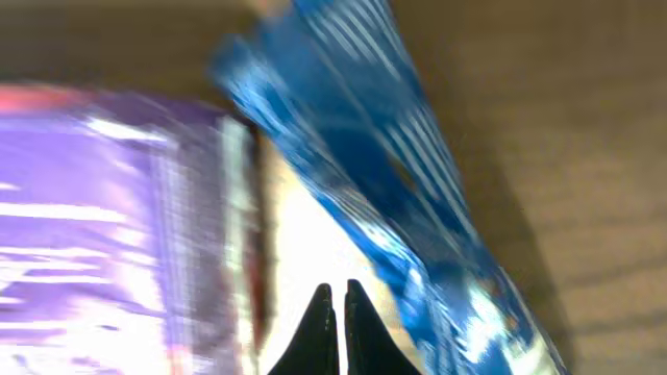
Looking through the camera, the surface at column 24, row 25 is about 0.124m away.
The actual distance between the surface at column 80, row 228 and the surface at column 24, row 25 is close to 0.094m.
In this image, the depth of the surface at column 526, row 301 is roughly 0.138m.
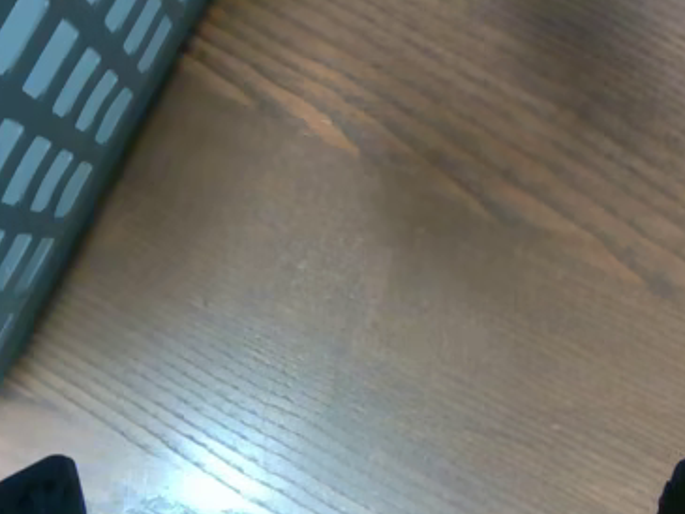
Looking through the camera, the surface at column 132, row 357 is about 0.313m away.
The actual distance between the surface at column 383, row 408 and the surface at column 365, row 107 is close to 0.155m.
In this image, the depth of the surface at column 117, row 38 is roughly 0.235m.
